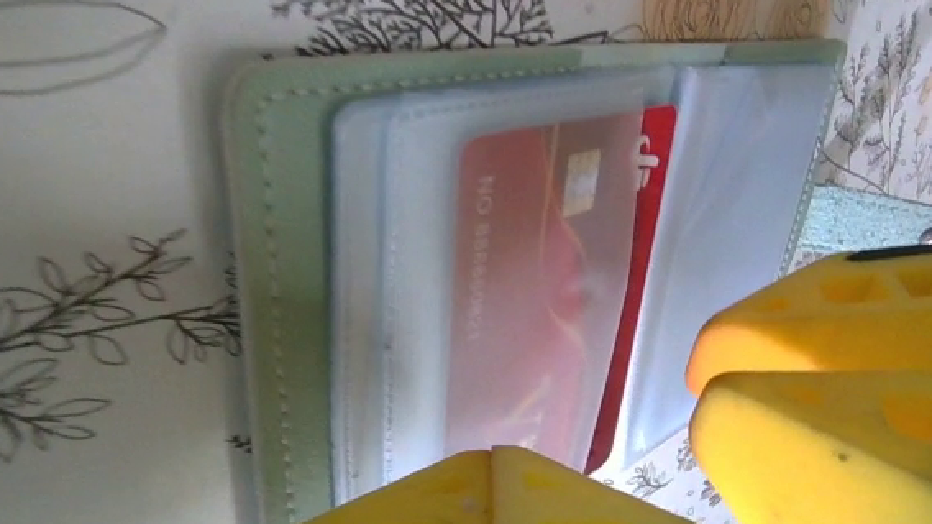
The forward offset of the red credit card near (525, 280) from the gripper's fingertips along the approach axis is 30 millimeters.
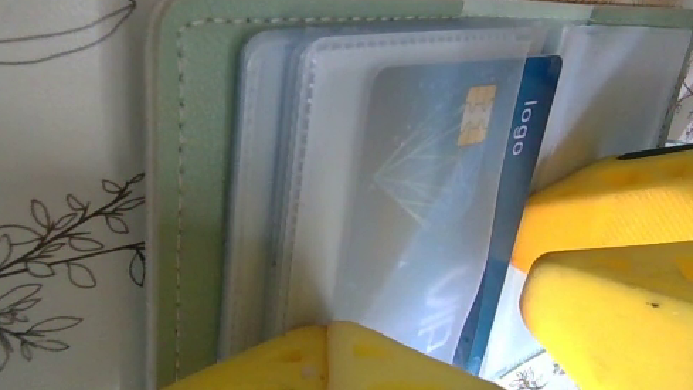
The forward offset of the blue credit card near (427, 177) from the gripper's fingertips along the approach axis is 16 millimeters.
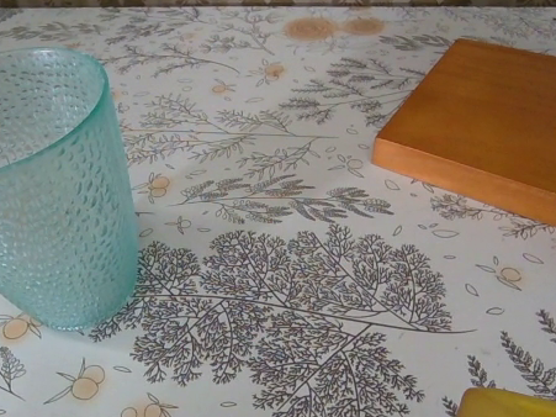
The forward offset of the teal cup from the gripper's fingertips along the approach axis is 58 millimeters.
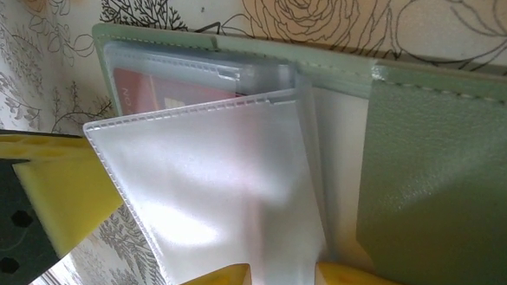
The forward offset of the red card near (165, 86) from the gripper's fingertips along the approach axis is 20 millimeters.
